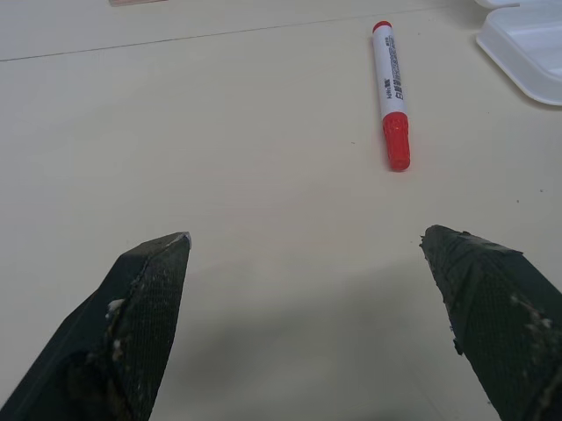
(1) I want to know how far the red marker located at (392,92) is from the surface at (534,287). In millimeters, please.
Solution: 154
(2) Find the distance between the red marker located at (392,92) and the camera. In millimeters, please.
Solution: 194
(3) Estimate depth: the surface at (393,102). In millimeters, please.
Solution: 189
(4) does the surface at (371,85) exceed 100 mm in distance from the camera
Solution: yes
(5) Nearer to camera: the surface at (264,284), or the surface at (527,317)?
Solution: surface at (527,317)
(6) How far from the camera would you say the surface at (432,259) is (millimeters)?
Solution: 94
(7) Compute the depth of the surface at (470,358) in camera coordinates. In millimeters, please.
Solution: 78
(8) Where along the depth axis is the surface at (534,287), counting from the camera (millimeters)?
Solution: 65
